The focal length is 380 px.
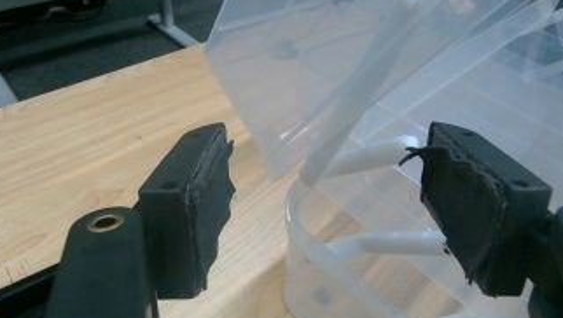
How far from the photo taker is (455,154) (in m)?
0.09

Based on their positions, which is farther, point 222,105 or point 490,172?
point 222,105

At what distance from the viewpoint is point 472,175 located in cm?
8.4

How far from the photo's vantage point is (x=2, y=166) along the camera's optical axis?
35.6 cm

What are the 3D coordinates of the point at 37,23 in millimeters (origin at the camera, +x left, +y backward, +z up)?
(1156, -1864, 644)

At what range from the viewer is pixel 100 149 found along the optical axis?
15.03 inches

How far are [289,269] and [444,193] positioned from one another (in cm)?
16.7

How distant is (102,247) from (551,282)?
0.270 feet

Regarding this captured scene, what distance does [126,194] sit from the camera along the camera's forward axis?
13.49 inches

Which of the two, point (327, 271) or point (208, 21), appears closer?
point (327, 271)

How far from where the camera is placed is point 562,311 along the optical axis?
0.07 metres

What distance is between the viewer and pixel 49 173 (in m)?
0.35

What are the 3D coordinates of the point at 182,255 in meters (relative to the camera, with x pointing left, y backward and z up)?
(0.021, -0.081, -0.020)

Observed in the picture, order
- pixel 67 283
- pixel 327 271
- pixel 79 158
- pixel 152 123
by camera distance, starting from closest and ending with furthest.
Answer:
pixel 67 283 < pixel 327 271 < pixel 79 158 < pixel 152 123

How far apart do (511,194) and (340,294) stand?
0.16 metres

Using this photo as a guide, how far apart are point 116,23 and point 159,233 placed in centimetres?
213.6

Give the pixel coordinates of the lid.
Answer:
(326, 42)

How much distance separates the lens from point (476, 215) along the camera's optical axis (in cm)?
8.2
